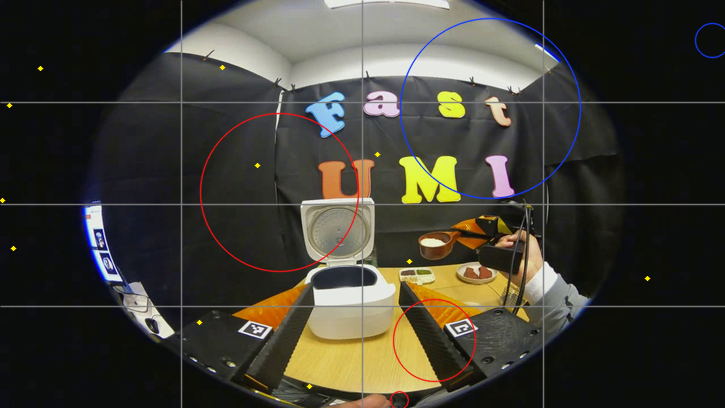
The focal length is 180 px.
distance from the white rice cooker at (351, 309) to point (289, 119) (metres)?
Approximately 1.179 m.

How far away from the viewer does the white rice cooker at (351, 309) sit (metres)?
Approximately 0.298 m.

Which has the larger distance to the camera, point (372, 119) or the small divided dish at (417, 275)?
Point (372, 119).

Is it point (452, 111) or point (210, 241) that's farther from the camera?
Point (452, 111).

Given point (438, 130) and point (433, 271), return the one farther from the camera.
Point (438, 130).

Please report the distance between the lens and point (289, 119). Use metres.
Approximately 0.971 m.

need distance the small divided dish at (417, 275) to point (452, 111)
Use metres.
Approximately 1.042 m.

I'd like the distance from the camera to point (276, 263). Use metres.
Approximately 0.893 m.

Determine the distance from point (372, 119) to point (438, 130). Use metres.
Approximately 0.384 m.

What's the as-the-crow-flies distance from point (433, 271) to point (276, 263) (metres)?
Approximately 0.823 m.

